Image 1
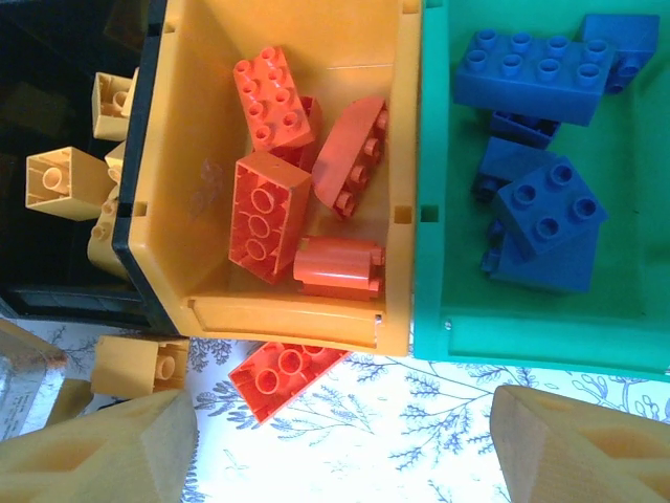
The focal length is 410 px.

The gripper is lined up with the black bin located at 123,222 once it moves 10 cm left and 1 cm up.
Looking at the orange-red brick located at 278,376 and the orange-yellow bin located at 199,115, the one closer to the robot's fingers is the orange-red brick.
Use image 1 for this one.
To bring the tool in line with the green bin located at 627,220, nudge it right.
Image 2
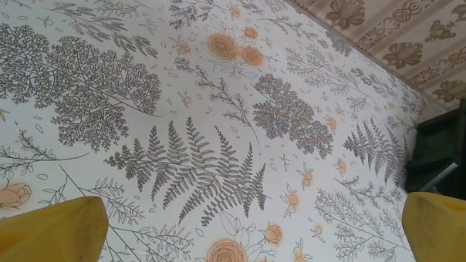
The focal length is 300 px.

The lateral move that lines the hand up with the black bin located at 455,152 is 27 cm right.
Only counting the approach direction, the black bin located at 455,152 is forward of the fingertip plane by 26 cm.
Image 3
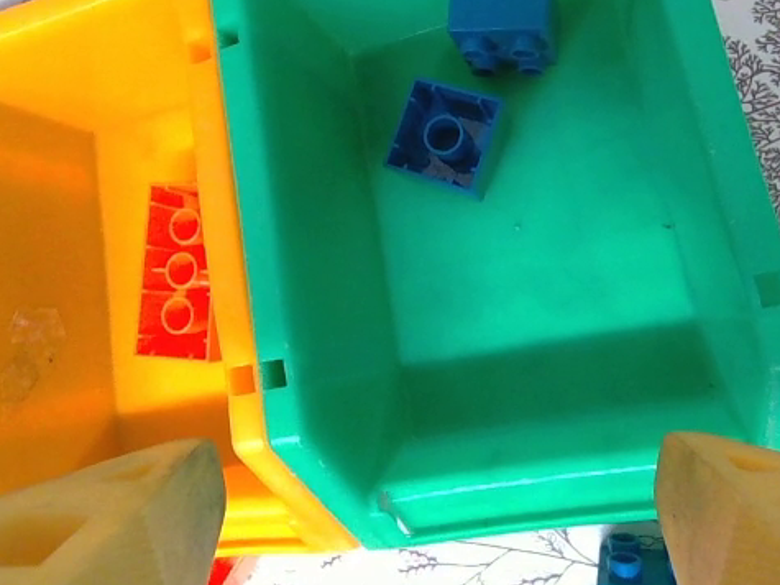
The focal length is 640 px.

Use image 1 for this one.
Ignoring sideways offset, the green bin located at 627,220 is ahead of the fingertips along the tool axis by 12 cm.
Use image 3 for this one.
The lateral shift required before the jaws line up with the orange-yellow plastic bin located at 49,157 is 15 cm left.
